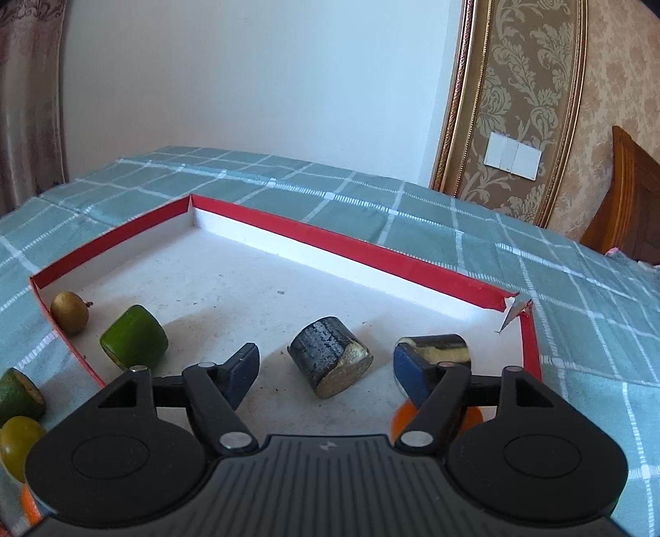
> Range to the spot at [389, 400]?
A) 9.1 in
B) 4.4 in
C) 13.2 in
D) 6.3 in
D
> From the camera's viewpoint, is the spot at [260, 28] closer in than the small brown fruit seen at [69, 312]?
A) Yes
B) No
B
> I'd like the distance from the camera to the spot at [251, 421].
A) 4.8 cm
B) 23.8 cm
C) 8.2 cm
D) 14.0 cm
D
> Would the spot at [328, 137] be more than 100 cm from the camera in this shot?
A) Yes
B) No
B
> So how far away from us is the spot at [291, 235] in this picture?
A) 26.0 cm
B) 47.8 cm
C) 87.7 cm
A
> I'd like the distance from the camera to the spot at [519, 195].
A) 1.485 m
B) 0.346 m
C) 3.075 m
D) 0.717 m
D
